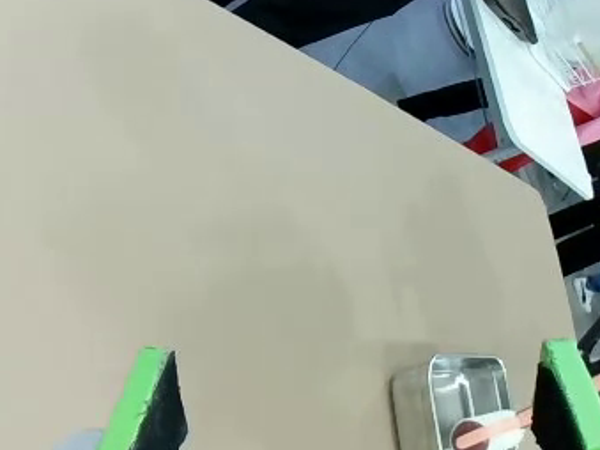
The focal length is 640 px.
(1) What distance is there between the pan at [441, 383] and the table at [52, 190]? Report lengths in cm. No need to be exact.
Solution: 44
(2) Taking depth into account, what's the distance between pixel [195, 131] and pixel [500, 410]? Report lengths in cm. No need to be exact.
Solution: 48
(3) Work out how far pixel [176, 87] is from the camera's viewpoint. Report lengths in cm. No need to be exact.
Solution: 54
(4) Which one's nearer, pixel [195, 131] or pixel [599, 107]?
Solution: pixel [195, 131]
